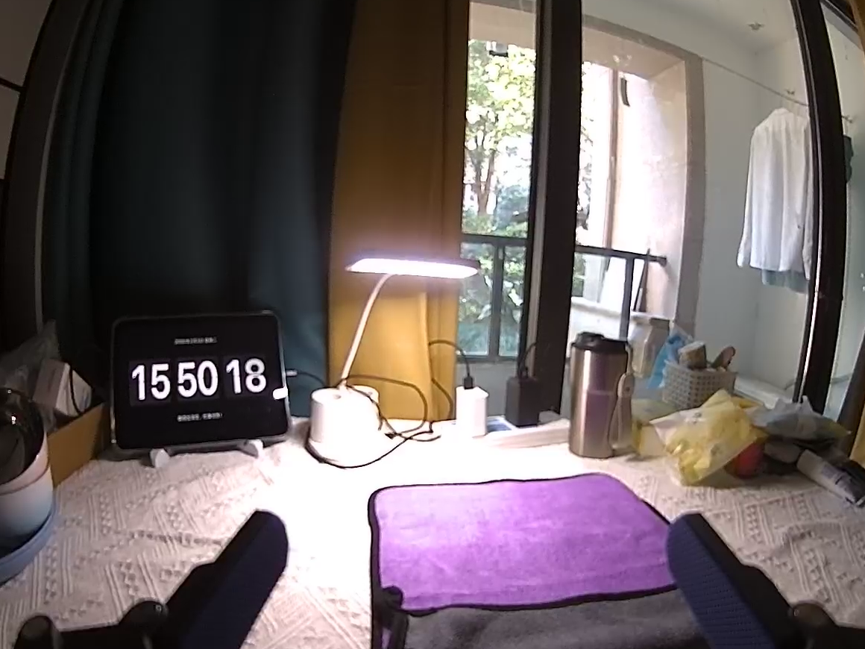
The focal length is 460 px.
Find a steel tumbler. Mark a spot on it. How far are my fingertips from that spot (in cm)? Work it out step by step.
Where the fingertips would meet: pixel (471, 507), depth ≈ 13.1 cm
Steel tumbler: pixel (598, 395), depth ≈ 58.7 cm
Forward = object depth - fingertip depth = 58.7 - 13.1 = 45.6 cm
Right of the fingertips ≈ 16.7 cm
Down from the fingertips ≈ -2.5 cm
Straight-line distance = sqrt(forward^2 + right^2 + down^2) = sqrt(45.6^2 + 16.7^2 + (-2.5)^2) = 48.6 cm
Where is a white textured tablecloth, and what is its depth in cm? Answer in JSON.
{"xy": [179, 541], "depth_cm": 33.9}
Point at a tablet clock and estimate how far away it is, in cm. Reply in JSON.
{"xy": [201, 380], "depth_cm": 52.7}
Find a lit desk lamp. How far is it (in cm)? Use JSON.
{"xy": [343, 421], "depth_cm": 57.5}
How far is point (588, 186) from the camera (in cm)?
284.8
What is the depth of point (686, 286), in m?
2.29
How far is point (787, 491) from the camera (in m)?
0.49
